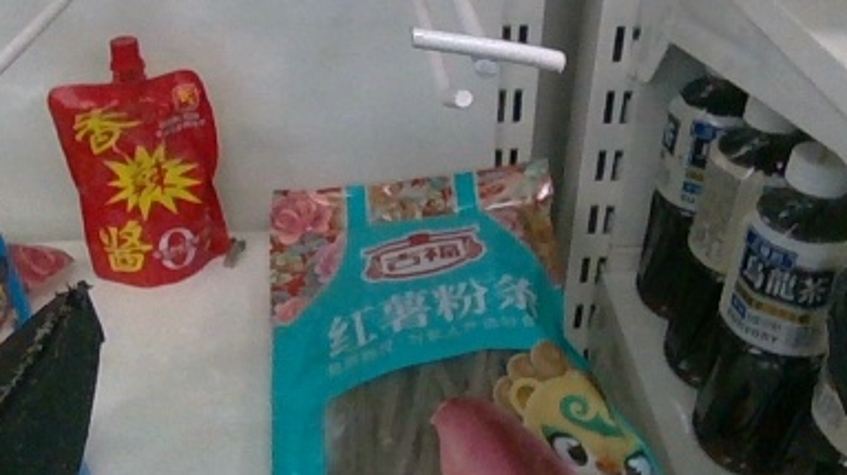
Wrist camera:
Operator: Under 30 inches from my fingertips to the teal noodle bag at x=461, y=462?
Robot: yes
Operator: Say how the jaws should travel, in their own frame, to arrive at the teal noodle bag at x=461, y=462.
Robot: right 1.2 inches, down 10.9 inches, forward 8.0 inches
